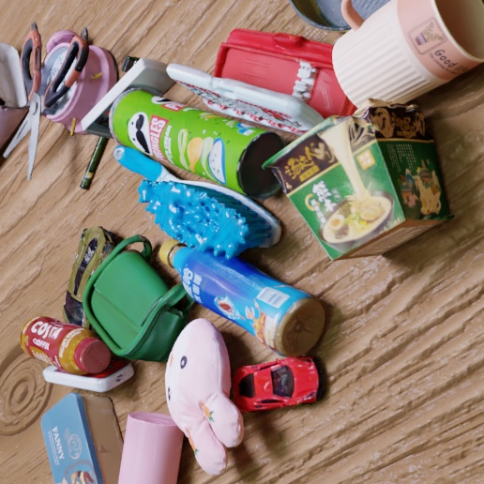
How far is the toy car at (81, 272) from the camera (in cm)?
109.8
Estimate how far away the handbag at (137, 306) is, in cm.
99.9
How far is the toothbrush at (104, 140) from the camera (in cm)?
111.5
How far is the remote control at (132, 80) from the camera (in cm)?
104.9
